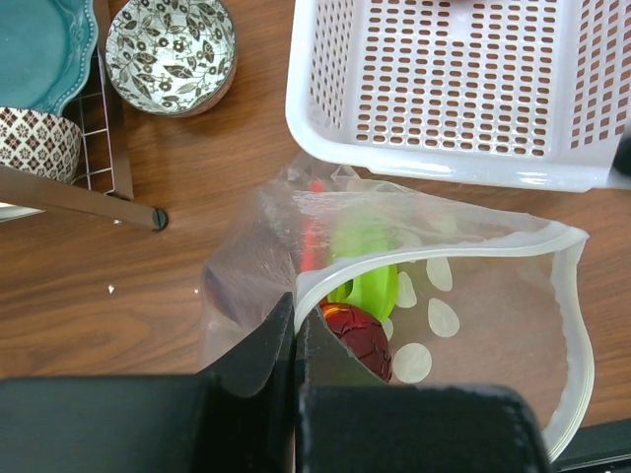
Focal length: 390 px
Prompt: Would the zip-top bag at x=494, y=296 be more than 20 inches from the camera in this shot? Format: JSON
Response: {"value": false}

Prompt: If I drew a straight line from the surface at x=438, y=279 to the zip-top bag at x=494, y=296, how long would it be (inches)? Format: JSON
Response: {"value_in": 2.0}

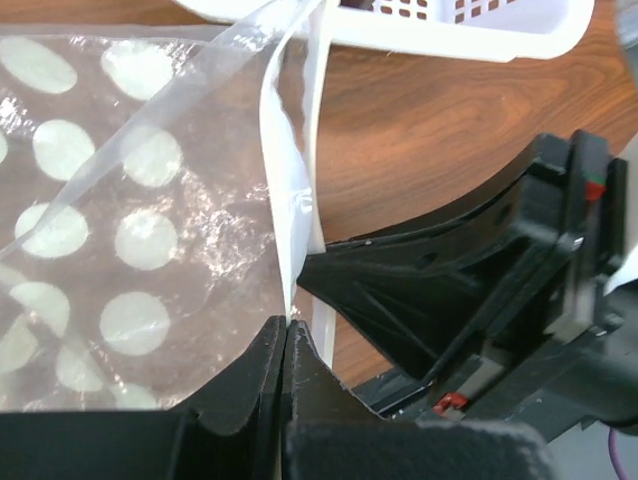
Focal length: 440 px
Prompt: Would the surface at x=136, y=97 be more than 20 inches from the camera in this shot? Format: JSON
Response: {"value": false}

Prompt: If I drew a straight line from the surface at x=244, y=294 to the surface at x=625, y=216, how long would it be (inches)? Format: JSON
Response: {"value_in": 7.7}

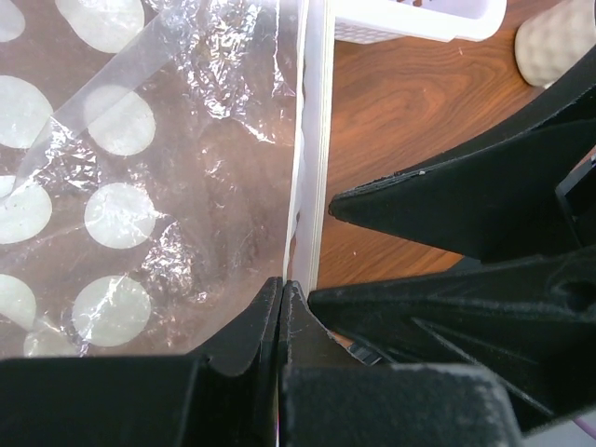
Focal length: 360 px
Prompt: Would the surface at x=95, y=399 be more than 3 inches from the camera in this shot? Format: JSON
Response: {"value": false}

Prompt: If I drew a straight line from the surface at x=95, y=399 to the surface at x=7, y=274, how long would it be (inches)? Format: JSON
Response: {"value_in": 8.7}

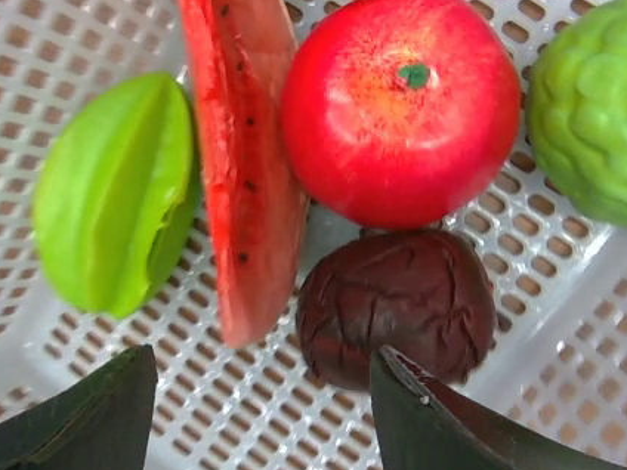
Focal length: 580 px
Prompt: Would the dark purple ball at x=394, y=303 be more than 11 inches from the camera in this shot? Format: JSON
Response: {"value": false}

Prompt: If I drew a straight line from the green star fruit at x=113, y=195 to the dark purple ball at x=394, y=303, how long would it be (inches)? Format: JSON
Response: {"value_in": 4.1}

